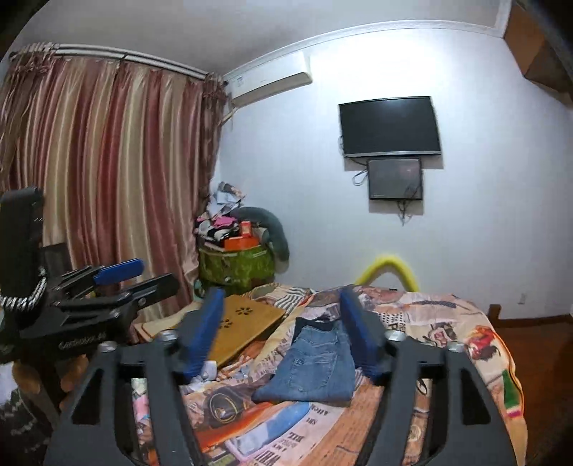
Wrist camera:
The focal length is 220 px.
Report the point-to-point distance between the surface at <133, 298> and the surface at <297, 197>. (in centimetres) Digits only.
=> 175
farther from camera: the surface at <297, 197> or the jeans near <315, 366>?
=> surface at <297, 197>
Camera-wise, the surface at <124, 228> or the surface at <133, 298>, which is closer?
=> surface at <133, 298>
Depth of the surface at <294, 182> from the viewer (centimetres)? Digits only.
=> 180
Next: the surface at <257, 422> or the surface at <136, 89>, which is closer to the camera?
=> surface at <257, 422>
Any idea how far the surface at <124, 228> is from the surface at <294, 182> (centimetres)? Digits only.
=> 139
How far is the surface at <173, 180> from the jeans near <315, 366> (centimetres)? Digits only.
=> 181
